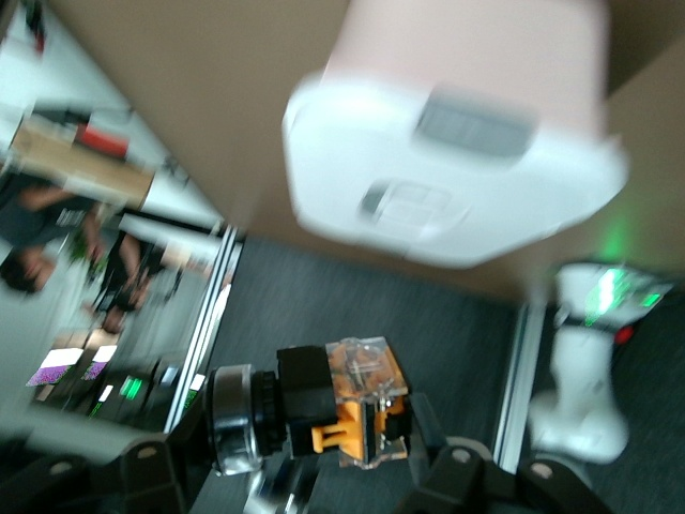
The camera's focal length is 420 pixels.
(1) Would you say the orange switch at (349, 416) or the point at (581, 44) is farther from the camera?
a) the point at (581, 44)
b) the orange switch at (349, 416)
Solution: a)
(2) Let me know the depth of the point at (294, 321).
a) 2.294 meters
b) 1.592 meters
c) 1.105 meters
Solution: b)
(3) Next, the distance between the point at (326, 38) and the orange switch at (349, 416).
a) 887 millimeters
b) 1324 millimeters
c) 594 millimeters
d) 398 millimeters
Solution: d)
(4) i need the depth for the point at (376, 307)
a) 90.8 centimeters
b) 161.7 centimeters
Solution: b)
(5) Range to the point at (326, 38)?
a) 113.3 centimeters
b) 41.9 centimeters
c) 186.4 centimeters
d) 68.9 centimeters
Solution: b)
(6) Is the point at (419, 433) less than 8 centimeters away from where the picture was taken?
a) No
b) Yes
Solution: a)
